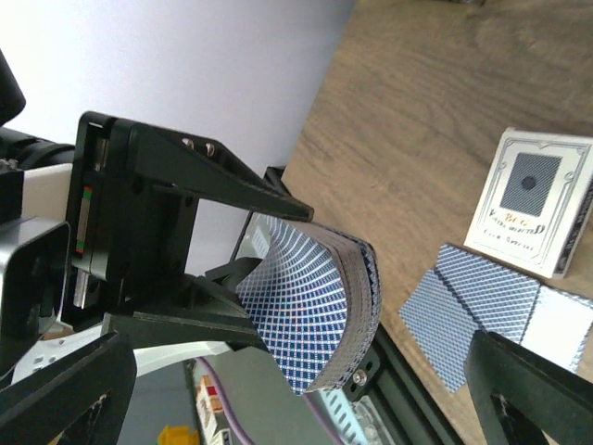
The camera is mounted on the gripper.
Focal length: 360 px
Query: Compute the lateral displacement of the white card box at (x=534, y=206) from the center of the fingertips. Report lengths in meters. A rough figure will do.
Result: right by 0.16
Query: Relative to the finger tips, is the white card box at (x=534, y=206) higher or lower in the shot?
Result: higher
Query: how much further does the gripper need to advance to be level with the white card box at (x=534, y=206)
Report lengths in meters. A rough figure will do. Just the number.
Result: 0.15
